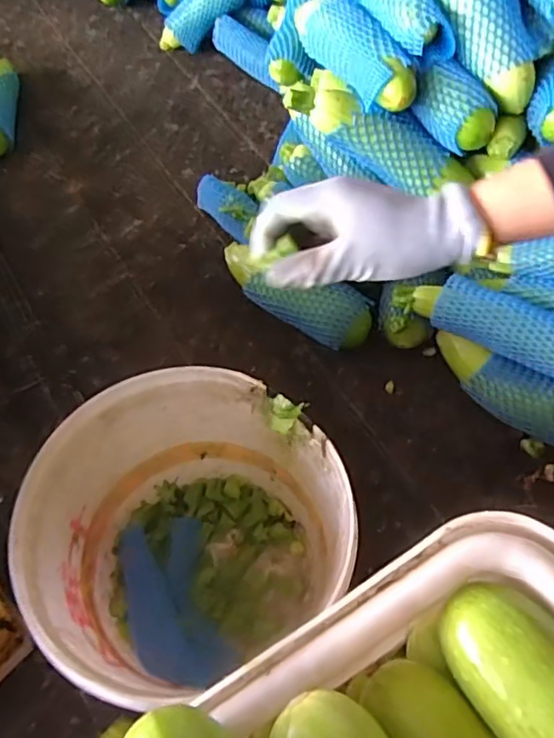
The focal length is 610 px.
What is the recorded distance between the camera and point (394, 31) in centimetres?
69.7

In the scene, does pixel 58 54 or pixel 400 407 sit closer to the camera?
pixel 400 407

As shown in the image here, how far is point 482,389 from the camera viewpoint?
723mm

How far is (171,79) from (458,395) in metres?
0.745

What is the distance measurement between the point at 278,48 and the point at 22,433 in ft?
2.047

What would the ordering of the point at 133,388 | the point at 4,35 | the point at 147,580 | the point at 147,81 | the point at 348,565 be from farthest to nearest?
the point at 4,35
the point at 147,81
the point at 147,580
the point at 133,388
the point at 348,565

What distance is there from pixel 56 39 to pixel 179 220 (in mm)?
501

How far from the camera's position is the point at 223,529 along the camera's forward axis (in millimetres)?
694

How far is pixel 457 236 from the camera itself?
406 millimetres

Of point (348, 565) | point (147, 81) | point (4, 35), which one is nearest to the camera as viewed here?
point (348, 565)

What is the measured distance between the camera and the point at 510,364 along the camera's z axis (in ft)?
2.275

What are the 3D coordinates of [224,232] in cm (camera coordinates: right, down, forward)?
(-7.7, -20.3, 91.6)

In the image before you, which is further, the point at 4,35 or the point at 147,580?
the point at 4,35

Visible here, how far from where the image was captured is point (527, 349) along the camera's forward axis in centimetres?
67.7

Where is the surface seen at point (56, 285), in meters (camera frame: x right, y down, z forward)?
(-0.311, -0.119, 0.885)

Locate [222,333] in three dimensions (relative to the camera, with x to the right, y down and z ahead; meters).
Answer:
(-0.073, -0.049, 0.830)

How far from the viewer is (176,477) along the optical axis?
686mm

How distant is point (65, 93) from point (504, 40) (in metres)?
0.784

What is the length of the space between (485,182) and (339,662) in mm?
313

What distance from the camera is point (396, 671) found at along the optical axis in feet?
1.113

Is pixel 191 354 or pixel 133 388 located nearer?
pixel 133 388

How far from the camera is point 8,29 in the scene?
1196mm

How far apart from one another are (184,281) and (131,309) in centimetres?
8.4
